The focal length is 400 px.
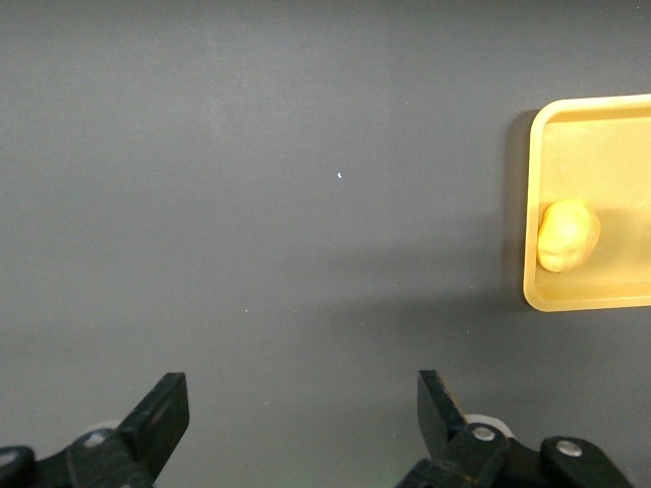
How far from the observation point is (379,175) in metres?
0.499

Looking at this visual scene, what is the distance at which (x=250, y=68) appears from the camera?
1.547 ft

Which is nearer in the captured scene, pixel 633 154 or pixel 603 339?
pixel 633 154

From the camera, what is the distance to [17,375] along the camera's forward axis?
556mm

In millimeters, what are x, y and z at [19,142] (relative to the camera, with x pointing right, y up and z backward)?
(-385, 132, -488)

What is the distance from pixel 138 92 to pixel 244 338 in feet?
1.124

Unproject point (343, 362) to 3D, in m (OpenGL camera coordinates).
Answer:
(0.021, -0.161, -0.555)

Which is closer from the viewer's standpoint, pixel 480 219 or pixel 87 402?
pixel 480 219

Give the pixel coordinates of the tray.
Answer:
(590, 132)

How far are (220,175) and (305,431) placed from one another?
0.386 m

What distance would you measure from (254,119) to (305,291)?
9.05 inches

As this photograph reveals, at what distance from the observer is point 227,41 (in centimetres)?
46.5

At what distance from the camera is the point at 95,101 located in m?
0.478

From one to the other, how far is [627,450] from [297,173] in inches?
25.05

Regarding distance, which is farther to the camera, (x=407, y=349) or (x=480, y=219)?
(x=407, y=349)

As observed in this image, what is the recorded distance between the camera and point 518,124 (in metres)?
0.487

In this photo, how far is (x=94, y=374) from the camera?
0.557 metres

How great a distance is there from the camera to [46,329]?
21.34 inches
